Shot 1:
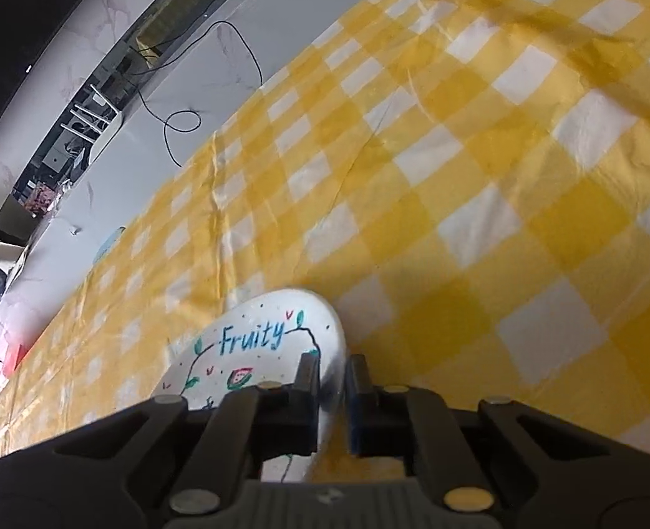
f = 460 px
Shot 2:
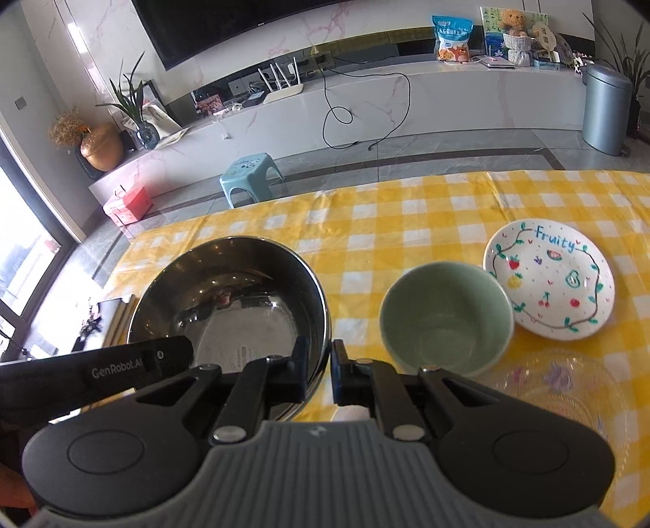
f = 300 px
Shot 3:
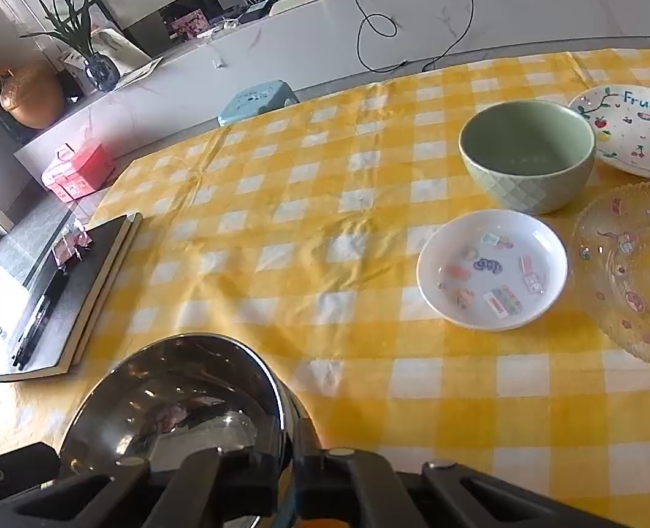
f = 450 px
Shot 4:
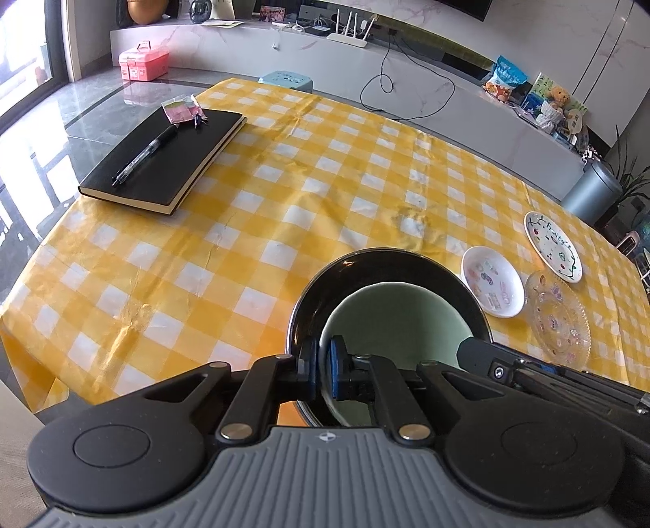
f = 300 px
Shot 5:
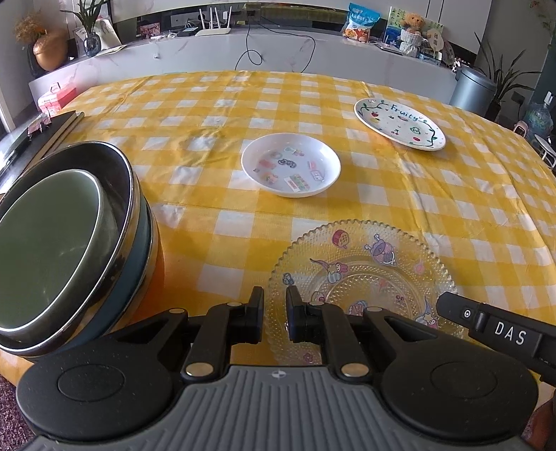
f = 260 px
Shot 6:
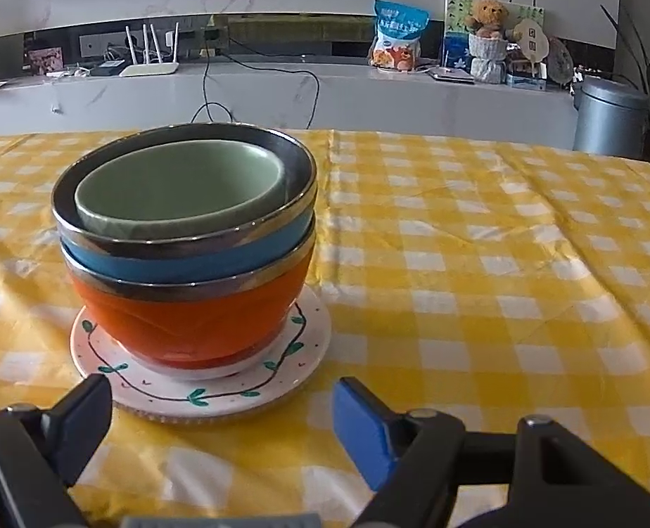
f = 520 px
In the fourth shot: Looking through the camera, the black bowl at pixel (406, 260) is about 17 cm away.
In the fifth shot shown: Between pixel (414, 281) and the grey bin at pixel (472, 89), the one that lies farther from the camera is the grey bin at pixel (472, 89).
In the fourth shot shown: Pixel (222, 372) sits 9 cm from the camera.
